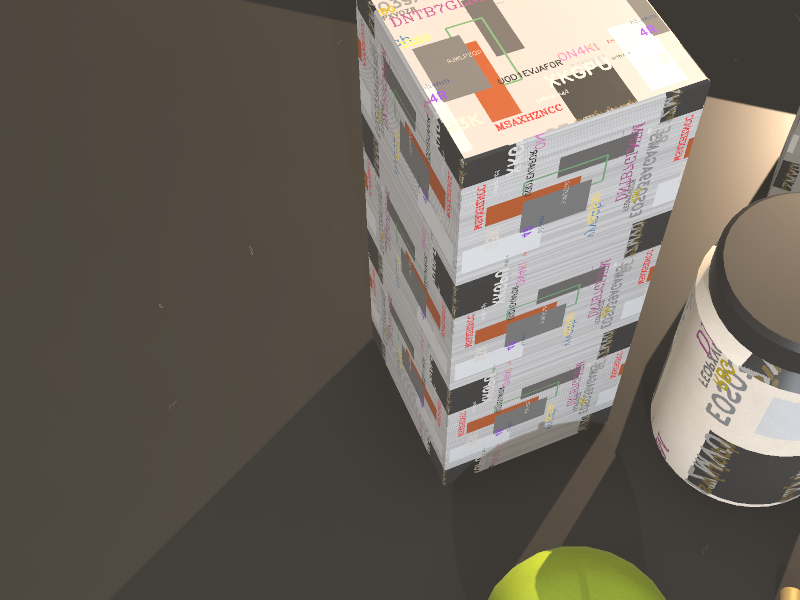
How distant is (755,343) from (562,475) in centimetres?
11.6

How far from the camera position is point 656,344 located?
485 millimetres

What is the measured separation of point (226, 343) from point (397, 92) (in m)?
0.193

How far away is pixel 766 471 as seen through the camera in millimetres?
412

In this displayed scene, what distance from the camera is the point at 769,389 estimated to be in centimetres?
37.0

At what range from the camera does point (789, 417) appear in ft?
1.243

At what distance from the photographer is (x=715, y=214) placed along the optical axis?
52.2 centimetres

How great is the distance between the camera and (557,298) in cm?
36.5

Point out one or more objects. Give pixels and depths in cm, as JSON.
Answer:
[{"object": "box", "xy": [516, 207], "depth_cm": 31.4}]

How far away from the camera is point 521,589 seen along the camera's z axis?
1.218ft

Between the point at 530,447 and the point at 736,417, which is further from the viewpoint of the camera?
the point at 530,447

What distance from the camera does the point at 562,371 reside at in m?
0.410

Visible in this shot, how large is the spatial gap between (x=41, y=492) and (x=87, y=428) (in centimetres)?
3.1

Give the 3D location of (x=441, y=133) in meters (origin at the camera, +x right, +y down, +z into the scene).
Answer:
(0.011, -0.043, 0.298)

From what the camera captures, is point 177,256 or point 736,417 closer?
point 736,417

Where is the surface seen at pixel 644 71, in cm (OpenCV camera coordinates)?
(6.4, -6.0, 30.5)

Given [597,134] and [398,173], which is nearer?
[597,134]

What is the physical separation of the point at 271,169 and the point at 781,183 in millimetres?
228
